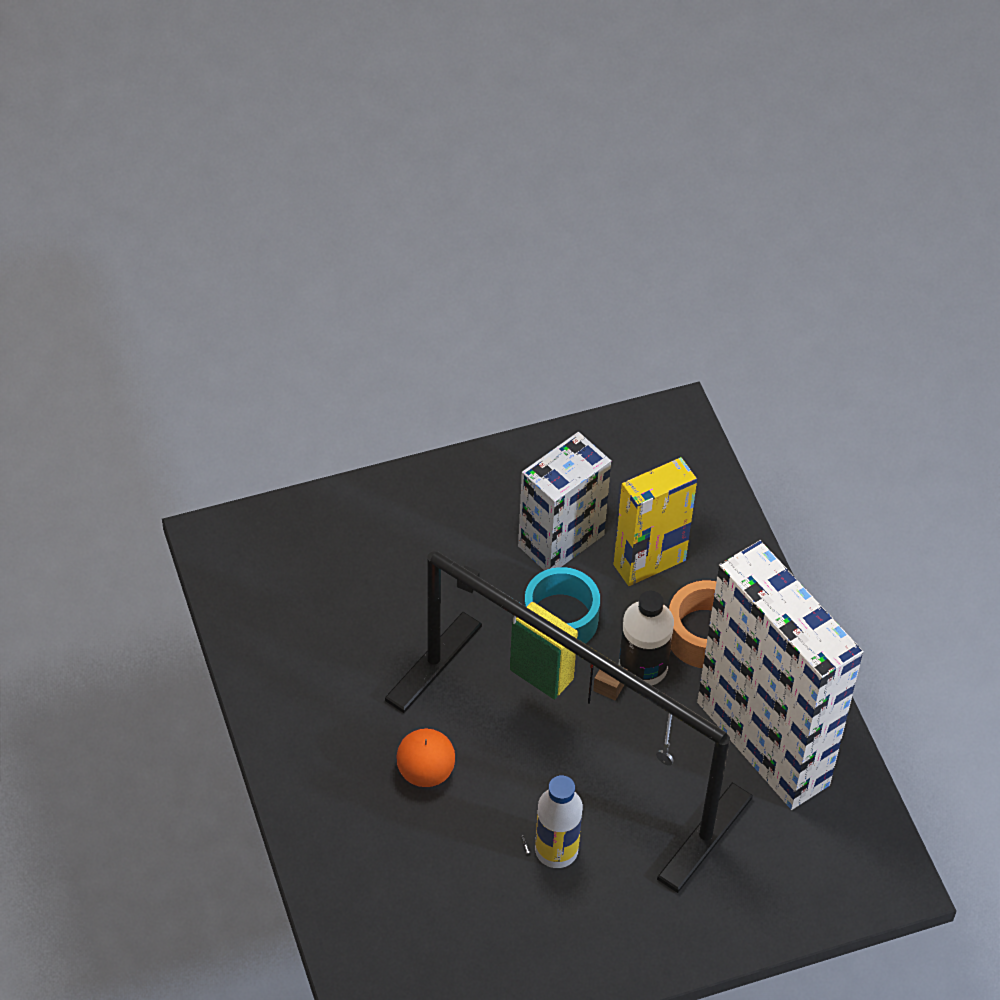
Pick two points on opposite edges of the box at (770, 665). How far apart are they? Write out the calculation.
Physical size ≈ 22.9 cm
Endpoints: (714, 601), (839, 744)
Apparent size = √((839 - 714)² + (744 - 601)²) = 190 px
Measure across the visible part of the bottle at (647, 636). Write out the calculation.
Physical size ≈ 5.9 cm
Endpoints: (622, 633), (671, 640)
Apparent size = √((671 - 622)² + (640 - 633)²) = 49 px
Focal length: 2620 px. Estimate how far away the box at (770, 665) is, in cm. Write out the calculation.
Distance from the camera = focal length · physical size / apparent size = 2620 · 22.9 / 190 = 315.8 cm
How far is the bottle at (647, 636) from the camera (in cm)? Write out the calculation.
Distance from the camera = focal length · physical size / apparent size = 2620 · 5.9 / 49 = 315.5 cm
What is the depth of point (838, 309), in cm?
456.5
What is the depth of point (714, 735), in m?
2.945
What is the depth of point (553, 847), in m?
3.072
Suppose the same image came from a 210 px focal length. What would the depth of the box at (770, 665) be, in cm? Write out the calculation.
Distance from the camera = focal length · physical size / apparent size = 210 · 22.9 / 190 = 25.3 cm
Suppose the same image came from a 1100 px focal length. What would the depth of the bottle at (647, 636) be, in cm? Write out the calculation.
Distance from the camera = focal length · physical size / apparent size = 1100 · 5.9 / 49 = 132.4 cm
